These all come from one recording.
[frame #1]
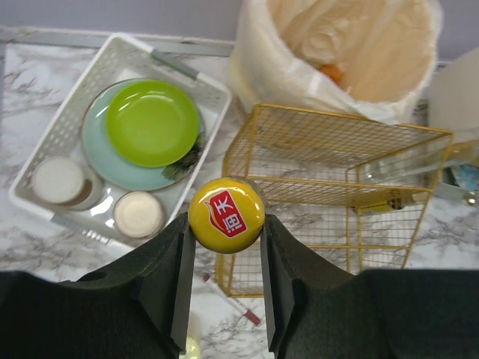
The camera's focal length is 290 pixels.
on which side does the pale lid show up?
left

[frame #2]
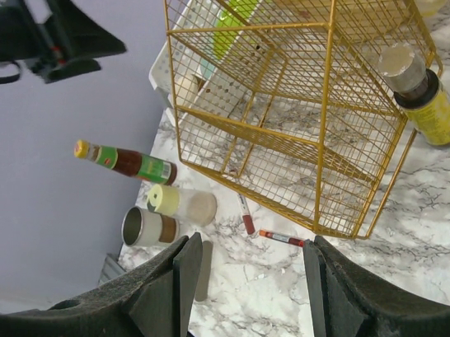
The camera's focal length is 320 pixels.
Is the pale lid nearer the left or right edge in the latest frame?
right

